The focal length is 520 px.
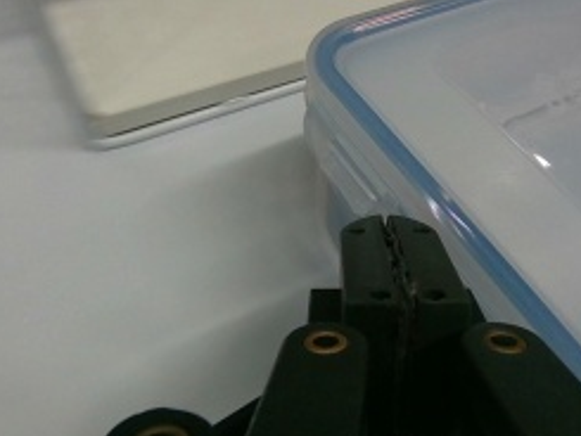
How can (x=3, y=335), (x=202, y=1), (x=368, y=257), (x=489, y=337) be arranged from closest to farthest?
(x=489, y=337), (x=368, y=257), (x=3, y=335), (x=202, y=1)

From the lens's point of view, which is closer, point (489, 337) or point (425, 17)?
point (489, 337)

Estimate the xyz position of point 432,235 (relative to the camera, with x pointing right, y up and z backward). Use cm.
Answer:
(2.9, -0.4, -10.3)

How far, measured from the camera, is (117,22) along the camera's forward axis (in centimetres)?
21.6

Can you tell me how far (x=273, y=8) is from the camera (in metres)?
0.226

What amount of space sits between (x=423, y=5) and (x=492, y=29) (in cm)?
3.4

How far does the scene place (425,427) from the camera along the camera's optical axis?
80 mm

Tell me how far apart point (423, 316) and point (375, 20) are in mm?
136

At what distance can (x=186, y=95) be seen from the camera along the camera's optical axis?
0.638ft

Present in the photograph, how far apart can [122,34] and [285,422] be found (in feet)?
0.635

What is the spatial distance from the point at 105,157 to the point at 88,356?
0.249 ft

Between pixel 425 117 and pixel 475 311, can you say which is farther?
pixel 425 117

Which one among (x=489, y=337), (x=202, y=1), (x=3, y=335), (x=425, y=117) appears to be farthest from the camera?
(x=202, y=1)

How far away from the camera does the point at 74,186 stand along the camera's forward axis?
0.185m

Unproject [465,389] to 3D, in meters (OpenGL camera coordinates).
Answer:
(0.025, -0.025, -0.070)

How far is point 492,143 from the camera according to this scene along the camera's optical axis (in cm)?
18.3

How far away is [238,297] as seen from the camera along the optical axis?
159mm

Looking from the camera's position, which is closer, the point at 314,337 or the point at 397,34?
the point at 314,337

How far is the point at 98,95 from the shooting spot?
191 mm

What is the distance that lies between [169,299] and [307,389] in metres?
0.103

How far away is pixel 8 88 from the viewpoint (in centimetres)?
21.3

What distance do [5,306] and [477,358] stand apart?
0.142 metres

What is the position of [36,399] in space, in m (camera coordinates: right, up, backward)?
(-0.068, -0.049, -0.141)
